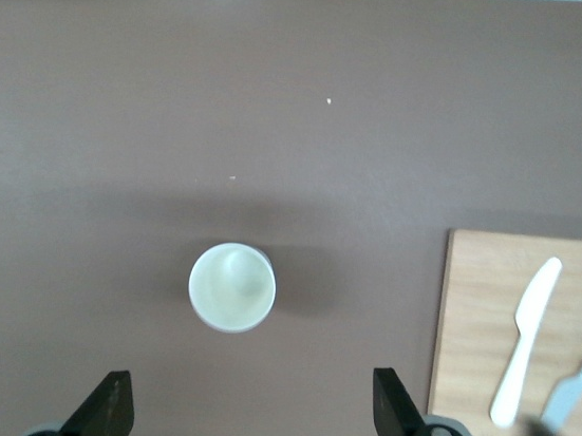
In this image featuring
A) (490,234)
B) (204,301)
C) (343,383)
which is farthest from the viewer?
(343,383)

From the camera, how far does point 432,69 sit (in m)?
0.417

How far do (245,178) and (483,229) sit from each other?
0.816ft

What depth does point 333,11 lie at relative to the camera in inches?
16.57

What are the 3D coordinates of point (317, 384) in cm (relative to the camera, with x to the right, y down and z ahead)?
(2.8, 17.8, 43.1)

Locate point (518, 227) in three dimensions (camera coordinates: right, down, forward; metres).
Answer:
(0.229, 0.010, 0.416)

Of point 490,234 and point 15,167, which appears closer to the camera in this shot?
point 490,234

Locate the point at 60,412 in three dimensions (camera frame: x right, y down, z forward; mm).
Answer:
(-261, 220, 447)

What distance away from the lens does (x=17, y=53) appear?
43.9cm

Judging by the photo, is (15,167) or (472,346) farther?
(15,167)

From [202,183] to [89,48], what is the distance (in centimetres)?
19.2

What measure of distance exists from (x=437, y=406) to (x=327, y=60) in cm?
37.0

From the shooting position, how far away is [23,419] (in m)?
0.449

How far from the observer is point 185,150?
43.3 cm

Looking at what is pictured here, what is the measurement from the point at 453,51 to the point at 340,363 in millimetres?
340

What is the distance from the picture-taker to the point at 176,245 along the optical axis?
1.432 feet

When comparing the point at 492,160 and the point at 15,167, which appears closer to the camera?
the point at 492,160

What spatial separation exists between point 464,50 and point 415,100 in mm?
69

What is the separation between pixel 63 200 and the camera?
44.1cm

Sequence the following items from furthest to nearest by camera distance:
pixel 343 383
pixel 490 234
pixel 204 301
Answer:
pixel 343 383 > pixel 490 234 > pixel 204 301

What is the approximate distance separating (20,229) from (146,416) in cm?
25.1

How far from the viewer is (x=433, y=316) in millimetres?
423

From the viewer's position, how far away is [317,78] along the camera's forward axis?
423mm
